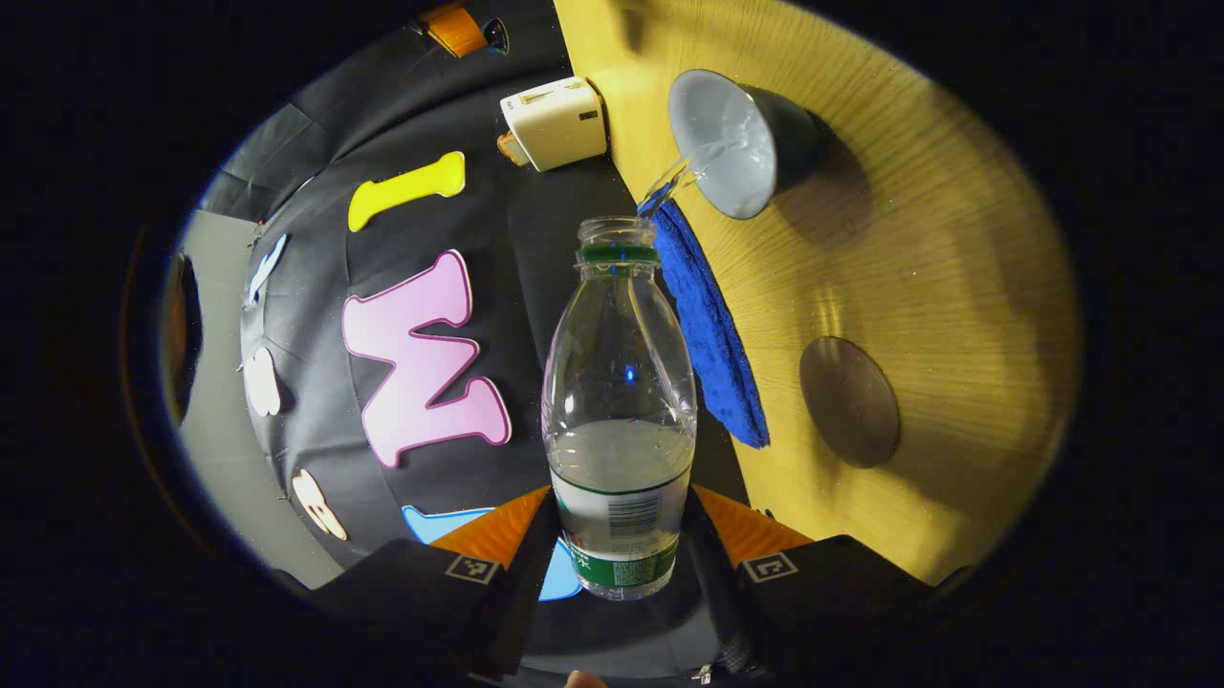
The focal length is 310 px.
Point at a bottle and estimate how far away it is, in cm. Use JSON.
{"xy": [621, 402], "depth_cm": 9.6}
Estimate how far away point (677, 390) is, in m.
0.102
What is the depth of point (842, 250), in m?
0.095
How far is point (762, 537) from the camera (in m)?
0.079
